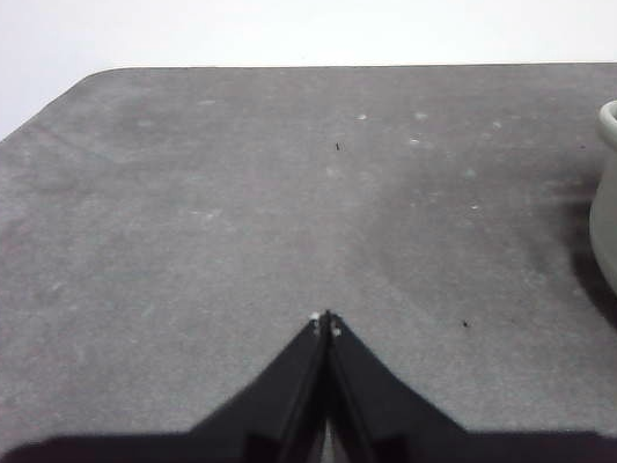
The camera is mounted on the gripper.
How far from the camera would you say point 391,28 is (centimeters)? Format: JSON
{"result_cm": 71.8}

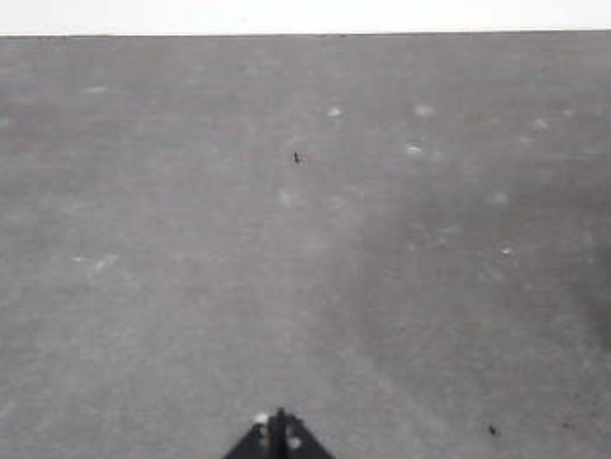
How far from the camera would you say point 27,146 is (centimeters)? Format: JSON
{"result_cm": 54.2}

